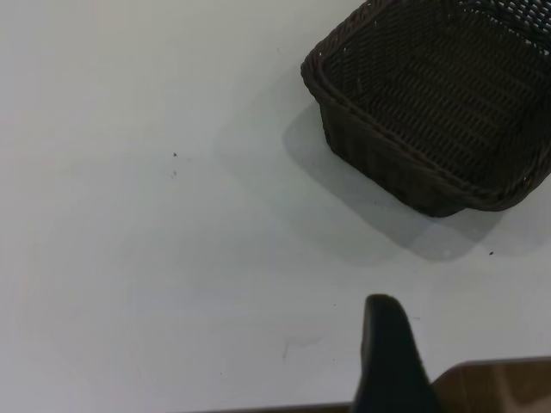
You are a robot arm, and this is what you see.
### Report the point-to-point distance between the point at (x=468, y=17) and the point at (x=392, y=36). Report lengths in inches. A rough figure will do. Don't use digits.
Five inches.

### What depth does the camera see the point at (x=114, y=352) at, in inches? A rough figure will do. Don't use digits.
Sixteen inches.

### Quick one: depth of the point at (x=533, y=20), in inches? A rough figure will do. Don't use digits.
Twenty-one inches.

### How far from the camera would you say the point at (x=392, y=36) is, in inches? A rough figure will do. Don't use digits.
Nineteen inches.

